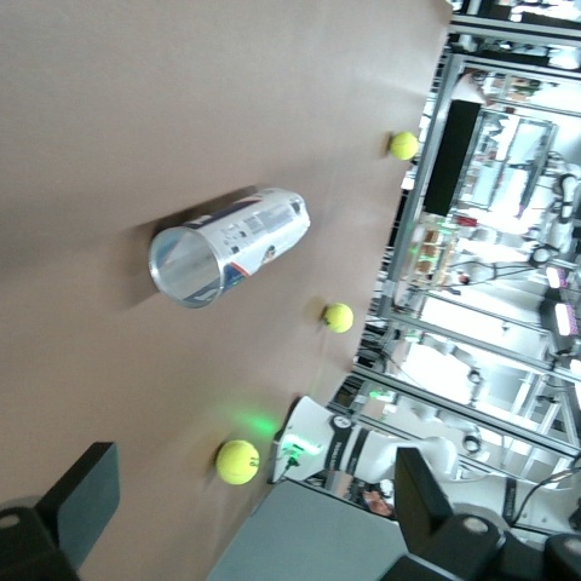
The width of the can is 7.0 cm.
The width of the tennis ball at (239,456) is 6.6 cm.
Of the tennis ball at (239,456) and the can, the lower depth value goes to the can.
